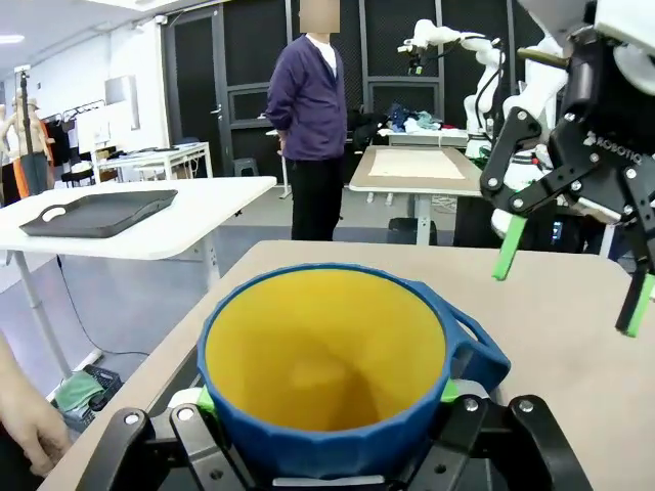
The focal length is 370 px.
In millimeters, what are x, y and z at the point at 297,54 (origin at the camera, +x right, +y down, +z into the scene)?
(-129, -880, 1489)

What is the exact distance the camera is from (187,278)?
95.33 inches

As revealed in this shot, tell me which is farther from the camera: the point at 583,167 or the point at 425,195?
the point at 425,195

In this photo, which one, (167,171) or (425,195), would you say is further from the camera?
(167,171)

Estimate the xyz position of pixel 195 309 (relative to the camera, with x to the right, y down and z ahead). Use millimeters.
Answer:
(-154, 68, 418)

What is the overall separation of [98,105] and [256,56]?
2.712 m

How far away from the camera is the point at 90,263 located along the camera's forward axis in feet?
8.891

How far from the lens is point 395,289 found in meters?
0.132

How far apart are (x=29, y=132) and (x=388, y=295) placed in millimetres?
1920

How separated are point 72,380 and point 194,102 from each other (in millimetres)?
4225

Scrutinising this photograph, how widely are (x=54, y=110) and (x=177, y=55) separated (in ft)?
8.134

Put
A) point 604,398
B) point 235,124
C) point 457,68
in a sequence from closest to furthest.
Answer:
point 604,398 < point 457,68 < point 235,124

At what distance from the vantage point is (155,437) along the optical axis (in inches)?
3.45

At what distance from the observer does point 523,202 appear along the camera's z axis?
188mm

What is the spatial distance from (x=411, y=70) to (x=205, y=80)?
350.1 cm

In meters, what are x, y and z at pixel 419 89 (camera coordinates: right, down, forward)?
(1.043, -1.829, 3.805)

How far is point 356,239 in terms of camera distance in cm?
287.6

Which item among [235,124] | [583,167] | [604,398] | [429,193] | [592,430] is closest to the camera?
[583,167]

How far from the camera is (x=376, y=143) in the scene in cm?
338.1

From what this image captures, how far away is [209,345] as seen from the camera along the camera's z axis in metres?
0.110

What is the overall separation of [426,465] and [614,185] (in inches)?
7.61

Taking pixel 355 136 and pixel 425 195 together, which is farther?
pixel 355 136

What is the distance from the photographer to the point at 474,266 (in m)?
0.482
